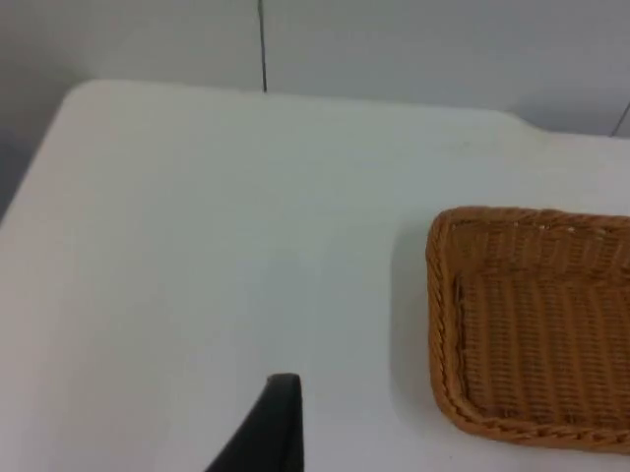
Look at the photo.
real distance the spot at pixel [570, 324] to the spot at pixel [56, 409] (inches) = 16
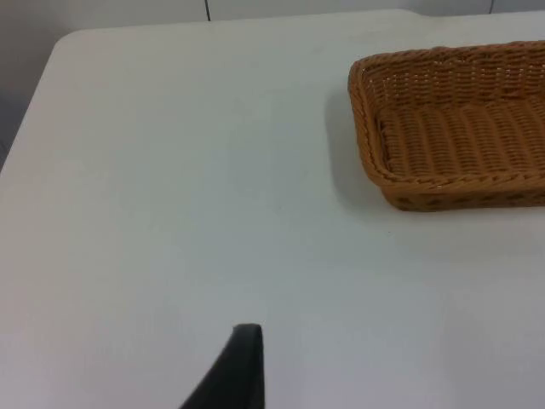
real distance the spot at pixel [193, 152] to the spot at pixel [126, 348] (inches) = 9
